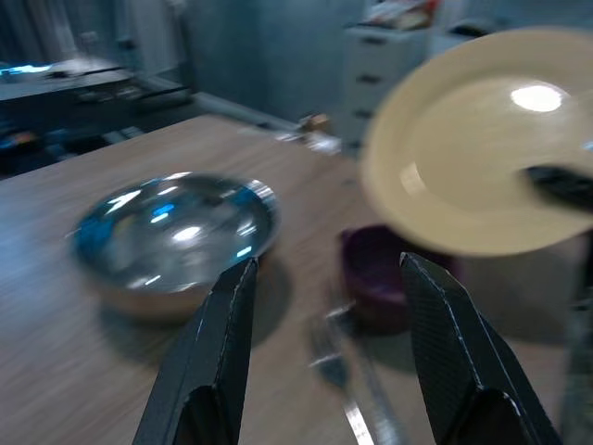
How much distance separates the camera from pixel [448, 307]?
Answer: About 3.2 inches
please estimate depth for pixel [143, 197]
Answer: About 14.2 inches
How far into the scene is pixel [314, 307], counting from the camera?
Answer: About 13.2 inches
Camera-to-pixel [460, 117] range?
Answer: About 13.8 inches
